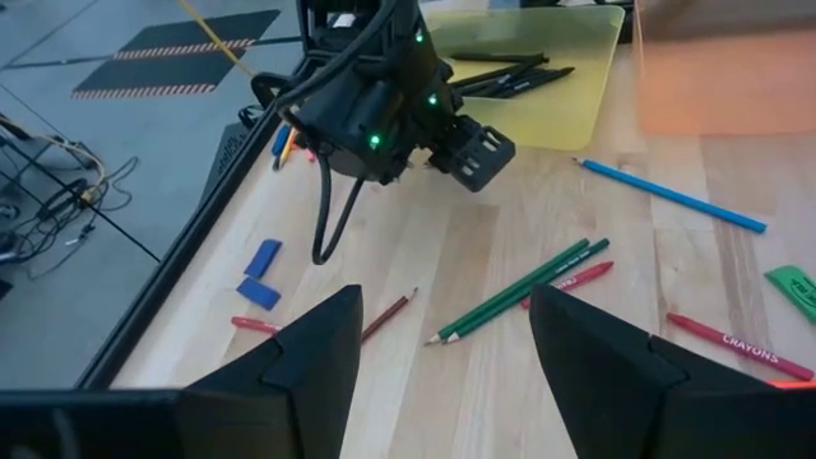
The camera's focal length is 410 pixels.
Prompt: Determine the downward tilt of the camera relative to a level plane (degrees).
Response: 50 degrees

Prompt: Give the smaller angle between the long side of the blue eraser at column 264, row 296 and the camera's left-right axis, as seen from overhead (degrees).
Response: 32 degrees

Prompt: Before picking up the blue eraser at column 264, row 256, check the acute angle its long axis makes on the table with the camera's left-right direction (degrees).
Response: 69 degrees

